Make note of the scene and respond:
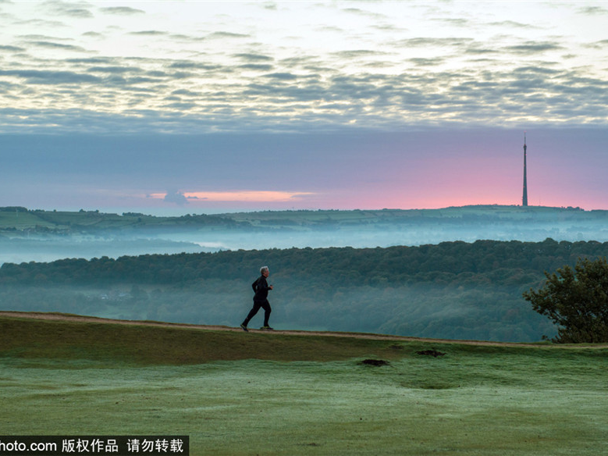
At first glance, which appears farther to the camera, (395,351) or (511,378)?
(395,351)

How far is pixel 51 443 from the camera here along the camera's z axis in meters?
11.0

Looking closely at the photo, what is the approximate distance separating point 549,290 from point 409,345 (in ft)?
61.8

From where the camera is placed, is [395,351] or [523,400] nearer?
[523,400]

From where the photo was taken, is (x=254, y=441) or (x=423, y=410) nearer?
(x=254, y=441)

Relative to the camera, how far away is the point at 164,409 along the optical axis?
48.0 feet

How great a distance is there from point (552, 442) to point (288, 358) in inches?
565

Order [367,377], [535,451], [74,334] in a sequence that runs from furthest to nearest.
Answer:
[74,334] > [367,377] > [535,451]

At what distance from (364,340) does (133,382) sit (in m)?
12.3

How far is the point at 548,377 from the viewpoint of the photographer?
22772mm

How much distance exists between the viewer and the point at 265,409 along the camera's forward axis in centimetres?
1500

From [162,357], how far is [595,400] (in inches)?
575

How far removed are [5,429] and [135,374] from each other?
9674 millimetres

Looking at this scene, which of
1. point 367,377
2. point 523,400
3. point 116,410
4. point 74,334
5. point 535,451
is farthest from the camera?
point 74,334

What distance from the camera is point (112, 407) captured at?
1475 centimetres

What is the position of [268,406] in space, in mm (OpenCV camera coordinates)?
(-804, 4088, 15444)

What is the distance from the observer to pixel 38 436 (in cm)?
1136

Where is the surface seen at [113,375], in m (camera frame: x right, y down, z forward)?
(-5.97, 4.64, 21.18)

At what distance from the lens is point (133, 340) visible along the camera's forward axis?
26.2m

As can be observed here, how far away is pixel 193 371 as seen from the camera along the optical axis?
22.6m

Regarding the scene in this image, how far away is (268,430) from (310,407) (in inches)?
119

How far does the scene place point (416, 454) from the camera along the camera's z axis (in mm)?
10890

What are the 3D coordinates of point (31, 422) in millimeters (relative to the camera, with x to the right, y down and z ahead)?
(-5149, 3669, 12787)
